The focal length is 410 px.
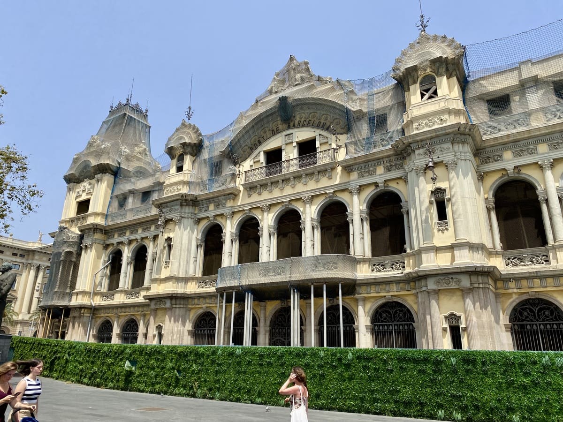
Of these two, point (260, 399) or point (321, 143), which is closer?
point (260, 399)

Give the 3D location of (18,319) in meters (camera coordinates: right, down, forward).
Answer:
(-36.68, 15.15, 57.66)

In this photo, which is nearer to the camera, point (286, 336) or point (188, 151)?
point (286, 336)

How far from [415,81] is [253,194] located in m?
10.5

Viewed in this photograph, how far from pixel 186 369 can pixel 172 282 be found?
28.1 ft

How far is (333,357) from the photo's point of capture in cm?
1341

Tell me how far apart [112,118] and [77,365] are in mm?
24975

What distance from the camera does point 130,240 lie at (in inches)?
1167

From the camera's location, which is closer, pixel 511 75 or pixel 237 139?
pixel 511 75

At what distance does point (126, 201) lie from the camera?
104ft

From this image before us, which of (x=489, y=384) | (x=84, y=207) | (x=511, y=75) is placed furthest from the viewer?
(x=84, y=207)

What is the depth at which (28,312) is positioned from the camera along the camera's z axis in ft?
195

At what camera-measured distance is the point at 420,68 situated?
19516 millimetres

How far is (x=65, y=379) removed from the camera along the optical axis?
19641 mm

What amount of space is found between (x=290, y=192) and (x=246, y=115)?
6.53 metres

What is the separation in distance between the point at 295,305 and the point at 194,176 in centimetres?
1187

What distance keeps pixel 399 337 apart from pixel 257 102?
52.4 ft

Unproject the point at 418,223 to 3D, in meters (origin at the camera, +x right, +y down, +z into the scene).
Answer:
(5.78, 0.52, 17.42)

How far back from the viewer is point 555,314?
15.2 metres

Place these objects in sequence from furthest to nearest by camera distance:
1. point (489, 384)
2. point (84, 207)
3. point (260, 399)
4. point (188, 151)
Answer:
point (84, 207) > point (188, 151) > point (260, 399) > point (489, 384)

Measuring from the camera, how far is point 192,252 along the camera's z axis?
977 inches

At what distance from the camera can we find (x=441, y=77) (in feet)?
62.2

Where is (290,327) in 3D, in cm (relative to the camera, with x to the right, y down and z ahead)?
(44, 554, 1973)
